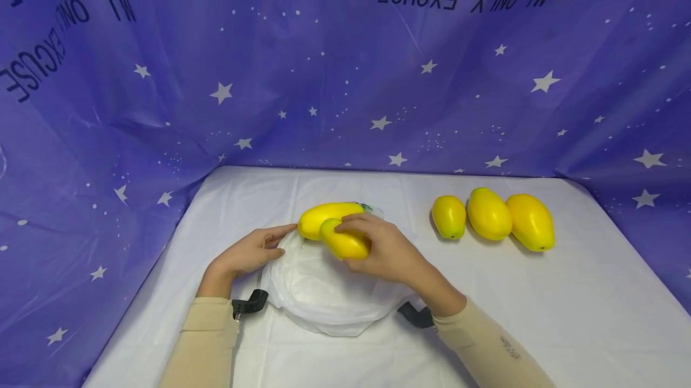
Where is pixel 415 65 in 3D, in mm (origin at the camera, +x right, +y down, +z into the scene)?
(116, -241, 426)

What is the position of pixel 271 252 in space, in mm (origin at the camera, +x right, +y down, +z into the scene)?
(-134, 115, 451)

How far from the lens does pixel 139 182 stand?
46.3cm

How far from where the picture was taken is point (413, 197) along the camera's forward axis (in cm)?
63.4

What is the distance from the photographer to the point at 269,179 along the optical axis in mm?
658

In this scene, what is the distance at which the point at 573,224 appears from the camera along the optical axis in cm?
58.5

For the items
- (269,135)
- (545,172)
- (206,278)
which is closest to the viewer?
(206,278)

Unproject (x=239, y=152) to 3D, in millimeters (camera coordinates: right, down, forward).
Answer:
(-280, -121, 661)

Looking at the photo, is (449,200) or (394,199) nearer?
(449,200)

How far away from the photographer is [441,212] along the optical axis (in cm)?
54.9

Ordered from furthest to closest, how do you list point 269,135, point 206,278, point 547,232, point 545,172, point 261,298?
point 545,172, point 269,135, point 547,232, point 261,298, point 206,278

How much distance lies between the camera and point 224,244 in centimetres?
53.8

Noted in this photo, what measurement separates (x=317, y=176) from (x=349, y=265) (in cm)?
35.7

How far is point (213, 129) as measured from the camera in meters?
0.511

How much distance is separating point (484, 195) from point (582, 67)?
1.003 ft

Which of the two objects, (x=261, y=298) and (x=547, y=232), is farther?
(x=547, y=232)

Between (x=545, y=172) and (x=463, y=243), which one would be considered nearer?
(x=463, y=243)

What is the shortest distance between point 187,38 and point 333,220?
360mm

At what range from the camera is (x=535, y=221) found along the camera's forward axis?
52.0 cm

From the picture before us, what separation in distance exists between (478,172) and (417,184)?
0.167 metres

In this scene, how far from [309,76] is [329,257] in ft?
1.315

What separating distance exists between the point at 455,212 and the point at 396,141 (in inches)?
8.72

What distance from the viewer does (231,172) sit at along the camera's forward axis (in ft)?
2.177
